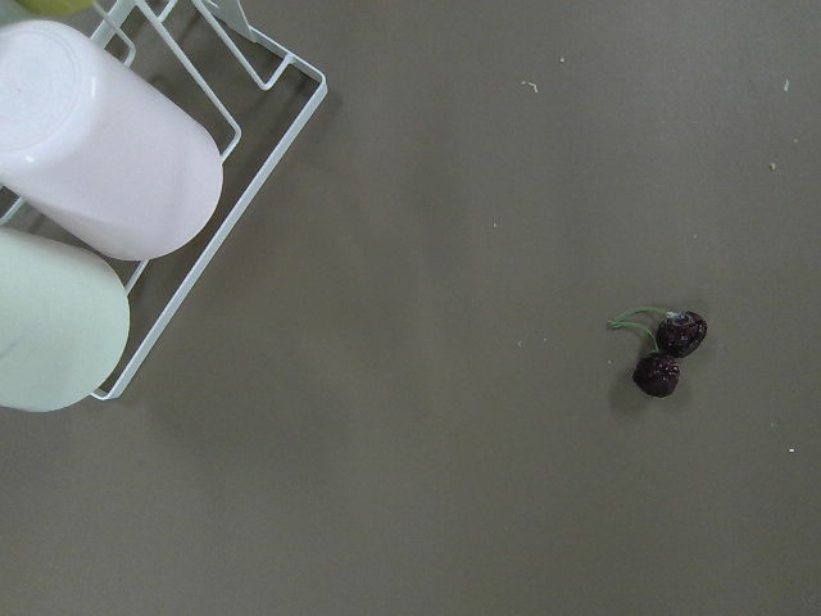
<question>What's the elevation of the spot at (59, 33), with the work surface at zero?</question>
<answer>It's 16.2 cm up.</answer>
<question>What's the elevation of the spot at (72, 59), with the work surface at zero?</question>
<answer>It's 16.2 cm up.</answer>
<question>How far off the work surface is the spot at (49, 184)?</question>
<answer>It's 15.0 cm up.</answer>
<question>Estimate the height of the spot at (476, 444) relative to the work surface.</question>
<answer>It's 0.0 cm up.</answer>
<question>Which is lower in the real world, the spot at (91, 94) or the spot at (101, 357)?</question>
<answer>It's the spot at (101, 357).</answer>
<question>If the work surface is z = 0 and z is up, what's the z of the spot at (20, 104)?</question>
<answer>Its height is 16.2 cm.</answer>
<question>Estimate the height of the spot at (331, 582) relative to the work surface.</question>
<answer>It's 0.0 cm up.</answer>
